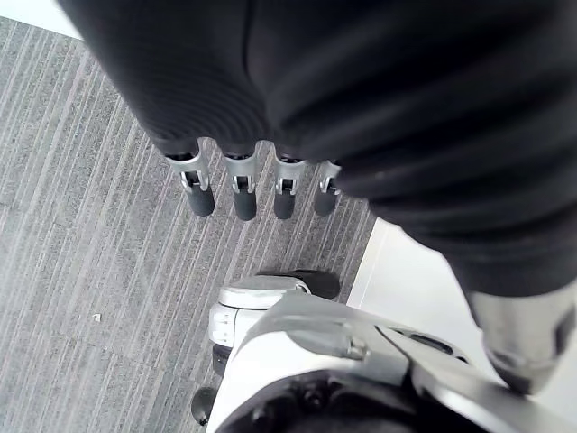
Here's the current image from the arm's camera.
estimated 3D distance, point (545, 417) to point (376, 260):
17 inches.
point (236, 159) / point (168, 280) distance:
20 inches.
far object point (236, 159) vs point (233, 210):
Point (233, 210).
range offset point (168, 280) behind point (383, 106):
20 inches.
